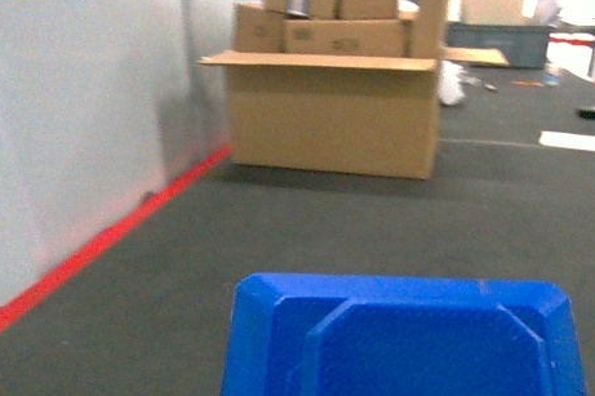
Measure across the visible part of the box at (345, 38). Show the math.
True size ≈ 25.4 cm
Edge pixels: (284, 38), (404, 38)
Apparent size = 404 - 284 = 120 px
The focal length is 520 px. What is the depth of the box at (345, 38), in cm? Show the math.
Depth = focal length × true size / apparent size = 520 × 25.4 / 120 = 110.1 cm
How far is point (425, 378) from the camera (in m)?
0.067
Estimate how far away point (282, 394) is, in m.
0.066
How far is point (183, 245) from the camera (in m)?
0.861
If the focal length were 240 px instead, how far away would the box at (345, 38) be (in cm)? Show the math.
Depth = focal length × true size / apparent size = 240 × 25.4 / 120 = 50.8 cm
